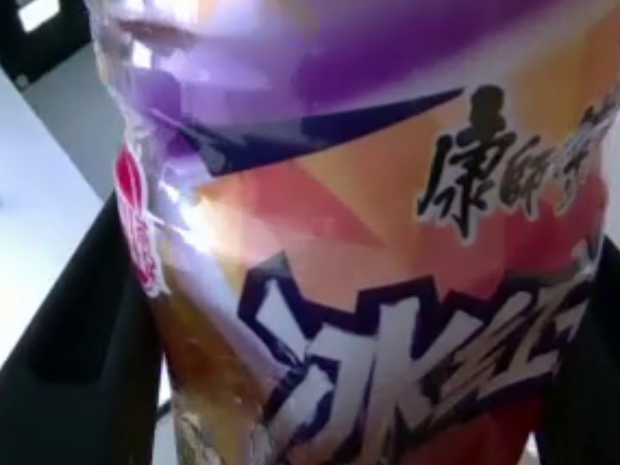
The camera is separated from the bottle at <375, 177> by 7.0 cm.
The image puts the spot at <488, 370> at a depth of 8.7 cm.
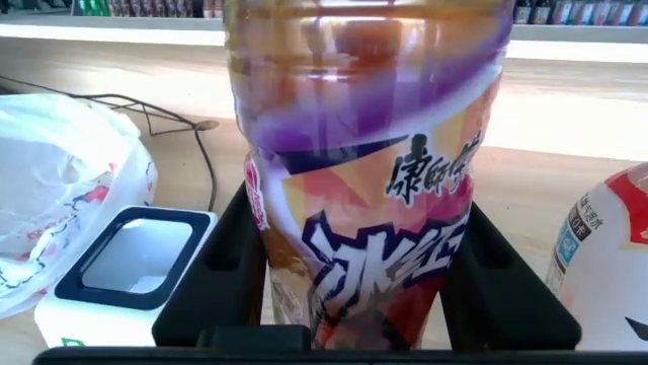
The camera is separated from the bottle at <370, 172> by 6.6 cm.
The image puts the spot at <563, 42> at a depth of 34.3 cm.
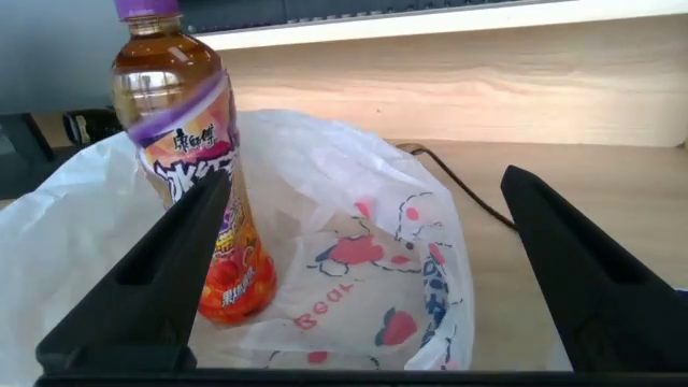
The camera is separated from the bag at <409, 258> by 30.1 cm.
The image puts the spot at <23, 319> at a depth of 18.7 cm.
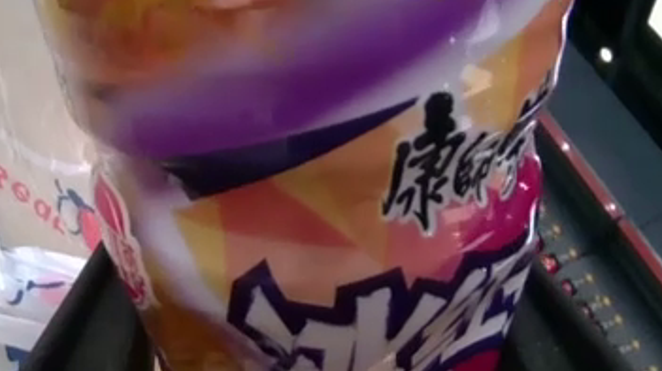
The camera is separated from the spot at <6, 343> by 18.3 cm.
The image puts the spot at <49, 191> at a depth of 31.8 cm.
